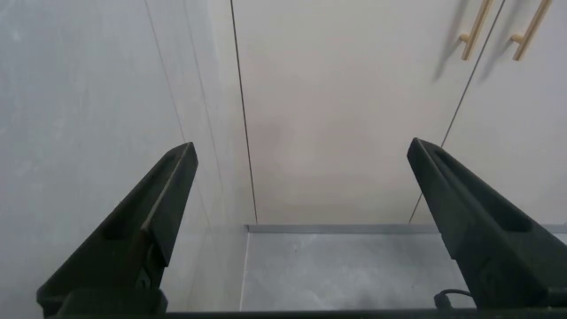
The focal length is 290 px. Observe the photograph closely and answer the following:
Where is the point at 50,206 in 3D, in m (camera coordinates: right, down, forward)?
(-0.103, 0.020, 0.126)

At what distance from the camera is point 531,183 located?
26.15 inches

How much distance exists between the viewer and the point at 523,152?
0.605 meters

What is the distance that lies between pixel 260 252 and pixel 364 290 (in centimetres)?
28.5

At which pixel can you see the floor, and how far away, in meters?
(355, 265), 0.767 meters

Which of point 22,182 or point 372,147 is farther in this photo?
point 372,147

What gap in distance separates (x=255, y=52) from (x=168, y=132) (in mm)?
261

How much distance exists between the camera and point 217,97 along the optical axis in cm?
44.3

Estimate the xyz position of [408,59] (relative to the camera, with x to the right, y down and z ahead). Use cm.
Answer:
(20.7, -16.6, 46.9)

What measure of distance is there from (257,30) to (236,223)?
382 mm

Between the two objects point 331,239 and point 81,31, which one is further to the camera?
point 331,239

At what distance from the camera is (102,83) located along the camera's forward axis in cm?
16.2

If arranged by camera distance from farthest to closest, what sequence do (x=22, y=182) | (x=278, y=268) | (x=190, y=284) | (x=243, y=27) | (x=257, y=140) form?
(x=278, y=268) → (x=257, y=140) → (x=243, y=27) → (x=190, y=284) → (x=22, y=182)

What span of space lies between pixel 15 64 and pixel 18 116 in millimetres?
20

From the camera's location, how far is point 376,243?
81.9 centimetres

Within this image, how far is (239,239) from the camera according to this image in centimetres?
67.7

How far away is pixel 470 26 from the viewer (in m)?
0.438

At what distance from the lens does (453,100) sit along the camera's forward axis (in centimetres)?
51.9
